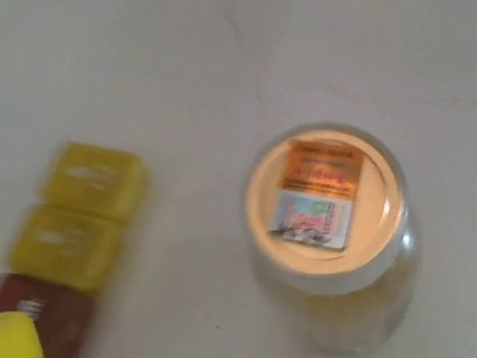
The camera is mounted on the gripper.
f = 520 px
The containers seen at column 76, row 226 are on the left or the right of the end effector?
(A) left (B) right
(A) left

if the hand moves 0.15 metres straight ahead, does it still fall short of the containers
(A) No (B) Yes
(A) No

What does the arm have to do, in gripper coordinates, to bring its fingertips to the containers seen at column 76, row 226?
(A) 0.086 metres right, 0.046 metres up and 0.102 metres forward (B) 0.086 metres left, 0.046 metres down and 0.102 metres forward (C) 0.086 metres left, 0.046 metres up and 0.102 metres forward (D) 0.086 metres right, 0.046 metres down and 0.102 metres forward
(B) 0.086 metres left, 0.046 metres down and 0.102 metres forward

